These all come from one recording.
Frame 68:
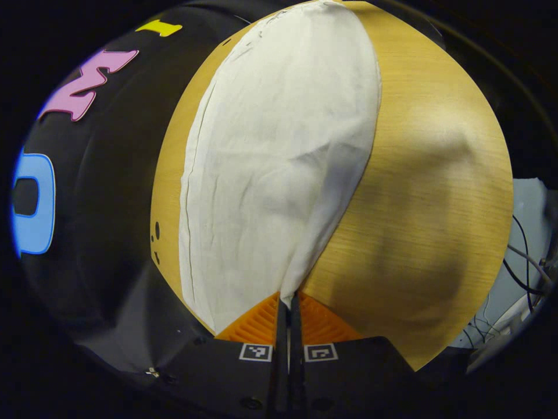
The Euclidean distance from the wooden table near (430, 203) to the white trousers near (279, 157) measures 12.5 cm.
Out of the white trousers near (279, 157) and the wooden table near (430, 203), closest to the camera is the wooden table.
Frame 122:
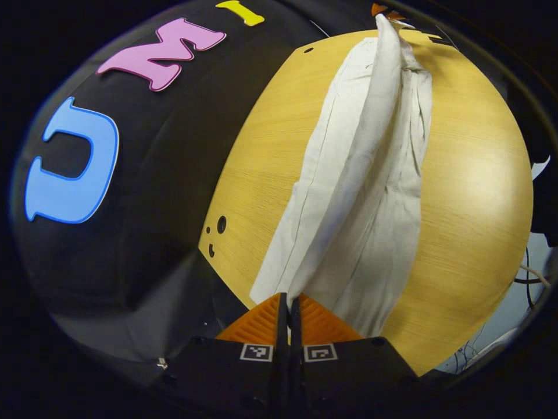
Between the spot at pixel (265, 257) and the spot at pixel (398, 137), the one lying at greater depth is the spot at pixel (265, 257).
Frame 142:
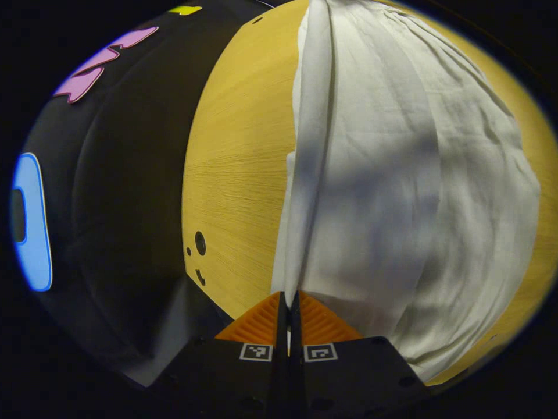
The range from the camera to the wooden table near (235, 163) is 26.3 cm.
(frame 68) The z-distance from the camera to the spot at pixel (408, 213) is 9.4 cm.
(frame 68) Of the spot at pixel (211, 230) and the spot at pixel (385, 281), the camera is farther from the spot at pixel (211, 230).
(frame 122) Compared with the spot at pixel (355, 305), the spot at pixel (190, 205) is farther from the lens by 34.4 cm.
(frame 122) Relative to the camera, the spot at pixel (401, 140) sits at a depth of 20.2 cm.
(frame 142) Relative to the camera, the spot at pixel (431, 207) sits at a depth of 8.4 cm.
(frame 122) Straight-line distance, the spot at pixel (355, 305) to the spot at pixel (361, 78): 48.5 cm.
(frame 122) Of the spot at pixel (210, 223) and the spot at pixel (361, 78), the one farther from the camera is the spot at pixel (210, 223).
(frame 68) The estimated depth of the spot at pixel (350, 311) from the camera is 11.2 cm.
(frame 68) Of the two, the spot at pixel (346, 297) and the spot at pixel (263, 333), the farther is the spot at pixel (346, 297).
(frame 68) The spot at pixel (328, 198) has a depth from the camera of 12.4 cm.
